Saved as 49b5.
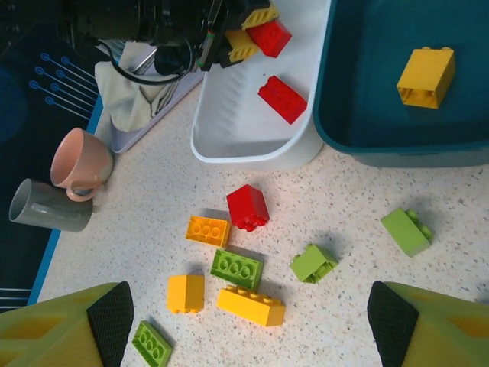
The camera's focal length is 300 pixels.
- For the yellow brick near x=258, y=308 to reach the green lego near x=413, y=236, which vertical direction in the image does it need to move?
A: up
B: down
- A
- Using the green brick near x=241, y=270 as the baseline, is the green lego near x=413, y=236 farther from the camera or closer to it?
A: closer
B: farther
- A
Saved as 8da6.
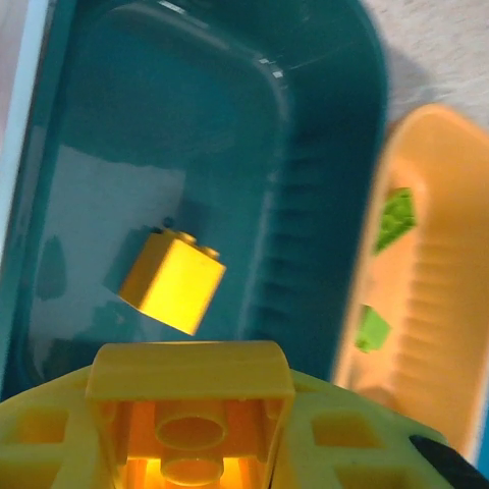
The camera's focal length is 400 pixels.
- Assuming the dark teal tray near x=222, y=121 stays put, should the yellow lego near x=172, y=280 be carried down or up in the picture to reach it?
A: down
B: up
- B
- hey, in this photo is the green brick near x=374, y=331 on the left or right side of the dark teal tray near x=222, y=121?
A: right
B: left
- A
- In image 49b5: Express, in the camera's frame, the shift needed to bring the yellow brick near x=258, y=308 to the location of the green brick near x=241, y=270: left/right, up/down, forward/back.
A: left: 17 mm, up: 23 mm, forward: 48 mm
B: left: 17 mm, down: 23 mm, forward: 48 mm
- A
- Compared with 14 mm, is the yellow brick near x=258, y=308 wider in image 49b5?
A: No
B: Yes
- B
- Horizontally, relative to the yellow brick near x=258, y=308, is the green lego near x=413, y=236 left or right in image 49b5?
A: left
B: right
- B
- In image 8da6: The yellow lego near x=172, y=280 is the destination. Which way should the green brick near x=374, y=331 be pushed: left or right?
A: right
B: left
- B
